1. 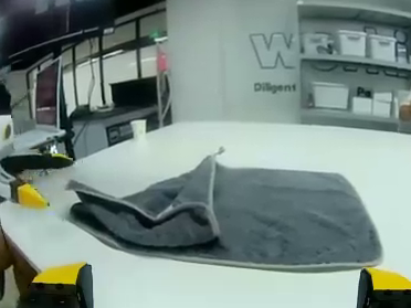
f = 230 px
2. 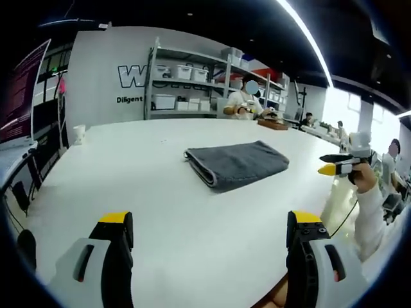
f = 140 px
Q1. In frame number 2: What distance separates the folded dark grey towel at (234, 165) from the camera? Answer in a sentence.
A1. In camera coordinates, the folded dark grey towel at (234, 165) has a depth of 0.36 m.

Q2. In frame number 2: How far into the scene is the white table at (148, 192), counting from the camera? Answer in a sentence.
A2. The distance from the camera to the white table at (148, 192) comes out to 0.26 m.

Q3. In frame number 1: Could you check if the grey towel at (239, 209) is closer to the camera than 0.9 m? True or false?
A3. true

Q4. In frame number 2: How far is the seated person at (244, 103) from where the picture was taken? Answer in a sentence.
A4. The seated person at (244, 103) lies at roughly 1.66 m from the camera.

